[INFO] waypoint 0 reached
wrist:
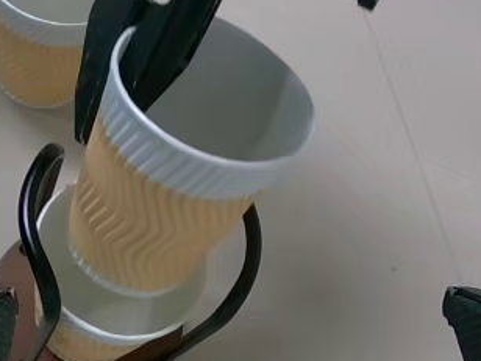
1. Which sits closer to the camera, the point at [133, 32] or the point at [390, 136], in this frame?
The point at [133, 32]
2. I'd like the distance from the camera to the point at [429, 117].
About 50.1 cm
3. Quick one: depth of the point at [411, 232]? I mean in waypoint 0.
About 44.3 cm
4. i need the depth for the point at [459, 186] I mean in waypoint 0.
About 48.3 cm
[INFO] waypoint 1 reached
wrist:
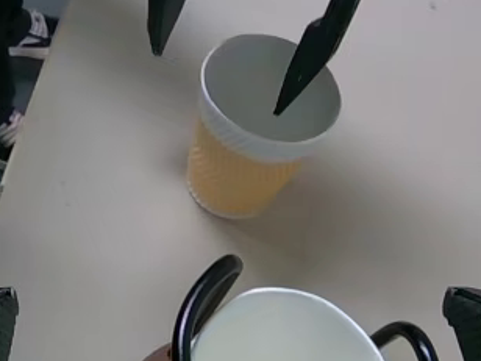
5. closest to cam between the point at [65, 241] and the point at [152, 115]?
The point at [65, 241]
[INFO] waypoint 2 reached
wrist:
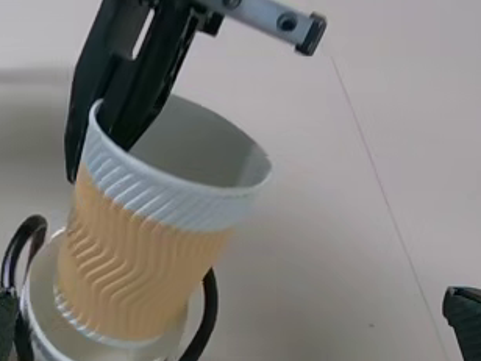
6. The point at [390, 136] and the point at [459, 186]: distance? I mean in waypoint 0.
About 6.6 cm
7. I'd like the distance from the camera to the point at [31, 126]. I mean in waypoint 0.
About 35.9 cm
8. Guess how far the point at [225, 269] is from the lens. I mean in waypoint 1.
About 20.3 cm
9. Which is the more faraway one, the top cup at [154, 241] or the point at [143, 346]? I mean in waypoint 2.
The point at [143, 346]
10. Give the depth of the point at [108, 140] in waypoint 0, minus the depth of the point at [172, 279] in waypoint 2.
-3.7 cm
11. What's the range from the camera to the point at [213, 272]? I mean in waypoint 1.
About 20.0 cm
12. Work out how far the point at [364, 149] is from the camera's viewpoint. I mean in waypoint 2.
About 52.3 cm
